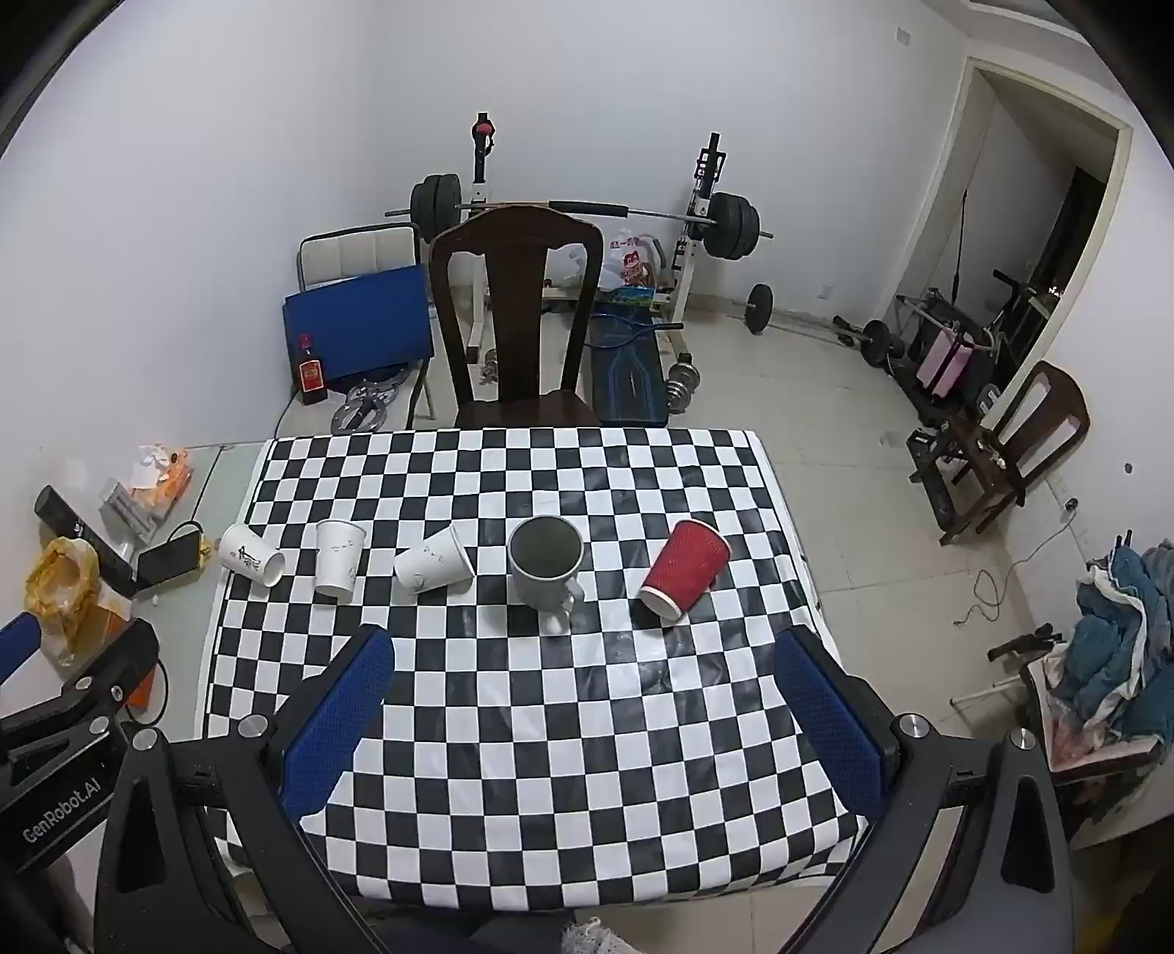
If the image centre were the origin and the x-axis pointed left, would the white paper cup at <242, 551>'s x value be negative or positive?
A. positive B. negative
A. positive
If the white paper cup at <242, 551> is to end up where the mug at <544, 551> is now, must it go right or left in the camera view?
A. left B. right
B. right
